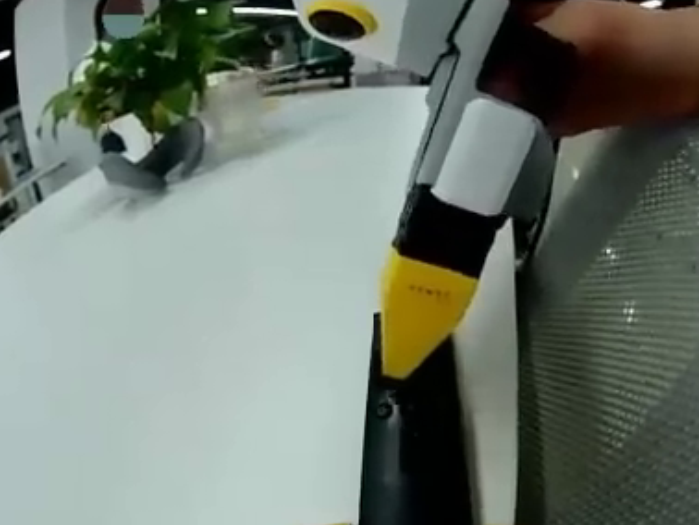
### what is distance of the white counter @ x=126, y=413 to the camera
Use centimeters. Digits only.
17.6

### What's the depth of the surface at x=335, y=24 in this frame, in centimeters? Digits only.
13.2

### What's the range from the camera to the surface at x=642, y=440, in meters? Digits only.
0.093

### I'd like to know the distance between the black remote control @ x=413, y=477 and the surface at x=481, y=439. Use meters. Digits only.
0.048

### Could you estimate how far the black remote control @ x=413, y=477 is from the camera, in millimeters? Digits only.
103

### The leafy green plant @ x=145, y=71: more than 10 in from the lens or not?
Yes.

